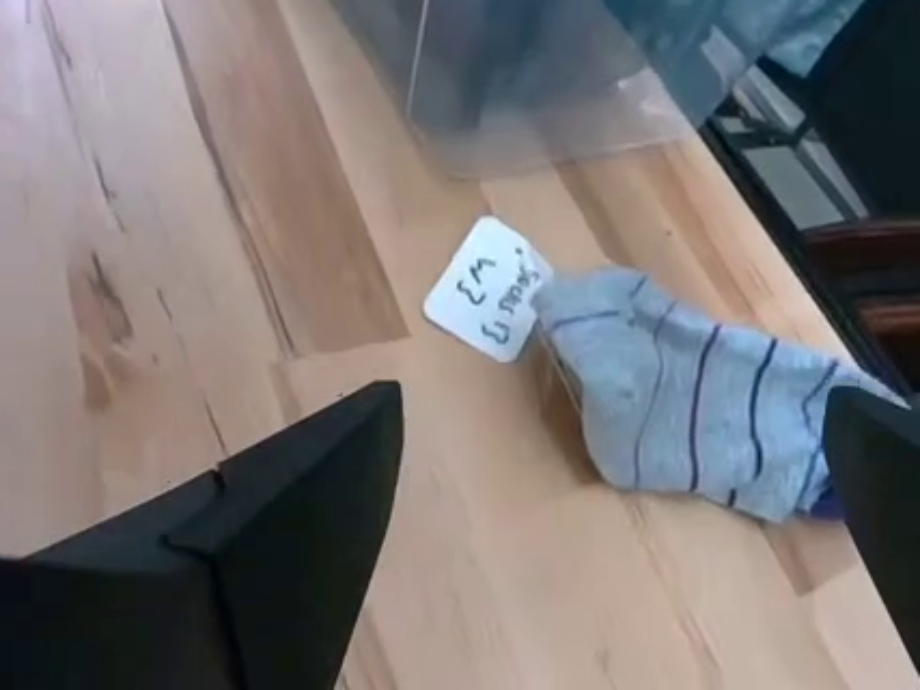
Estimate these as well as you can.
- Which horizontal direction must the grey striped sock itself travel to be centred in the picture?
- Left.
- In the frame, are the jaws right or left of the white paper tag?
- Right.
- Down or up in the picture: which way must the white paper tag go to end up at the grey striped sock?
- Down.
